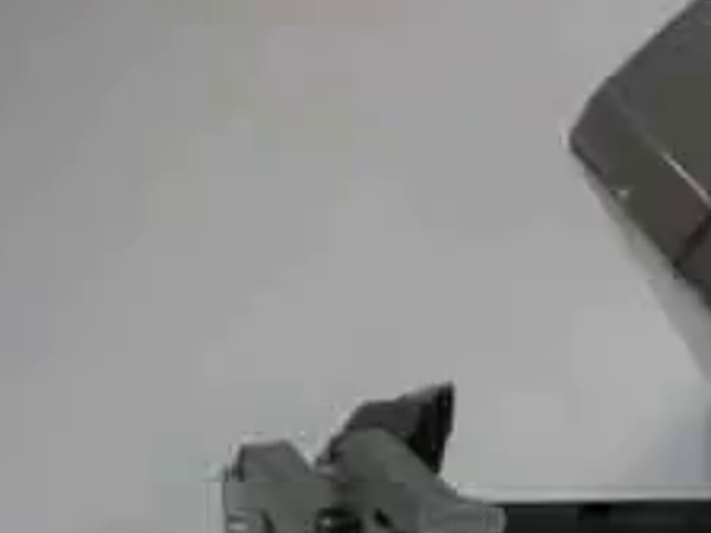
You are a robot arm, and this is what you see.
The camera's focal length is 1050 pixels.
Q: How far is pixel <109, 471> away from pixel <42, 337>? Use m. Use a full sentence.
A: Measured point to point, pixel <109, 471> and pixel <42, 337> are 0.26 meters apart.
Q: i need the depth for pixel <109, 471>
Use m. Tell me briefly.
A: The z-distance from the camera to pixel <109, 471> is 1.61 meters.
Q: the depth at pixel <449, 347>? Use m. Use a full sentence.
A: The distance between the camera and pixel <449, 347> comes out to 1.47 meters.
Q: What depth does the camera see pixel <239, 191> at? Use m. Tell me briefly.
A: Looking through the camera, pixel <239, 191> is about 1.71 meters away.
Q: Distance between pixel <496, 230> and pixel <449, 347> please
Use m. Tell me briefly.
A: The distance of pixel <496, 230> from pixel <449, 347> is about 0.18 meters.
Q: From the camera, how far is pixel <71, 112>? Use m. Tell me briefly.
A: The scene depth at pixel <71, 112> is 1.91 meters.
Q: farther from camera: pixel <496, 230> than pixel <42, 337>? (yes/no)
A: No.
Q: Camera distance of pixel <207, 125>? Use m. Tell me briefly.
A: The photo places pixel <207, 125> at a depth of 1.79 meters.
